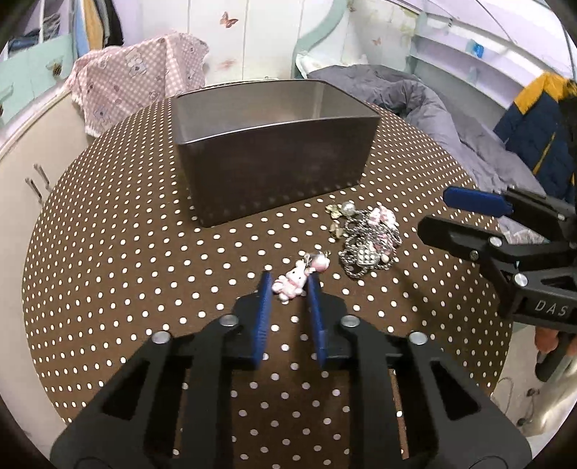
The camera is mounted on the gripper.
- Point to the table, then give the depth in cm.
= <106, 252>, 12.6cm
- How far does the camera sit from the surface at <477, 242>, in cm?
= 8.2
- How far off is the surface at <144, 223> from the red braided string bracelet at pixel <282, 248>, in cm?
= red braided string bracelet not found
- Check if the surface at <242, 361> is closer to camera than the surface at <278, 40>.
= yes
